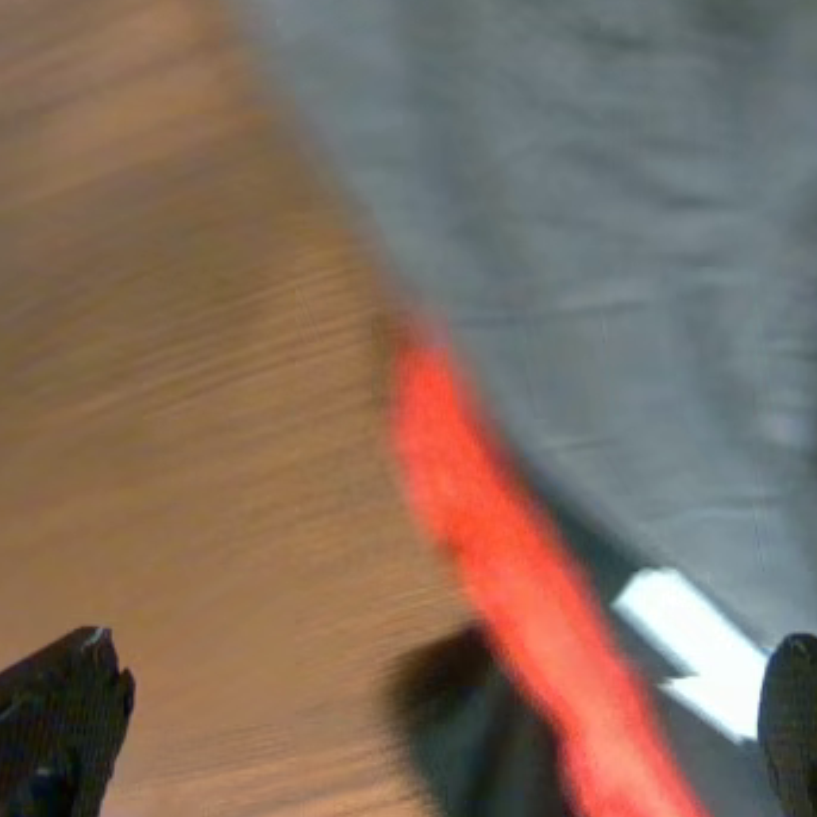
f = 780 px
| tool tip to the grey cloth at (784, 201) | 0.211 m |
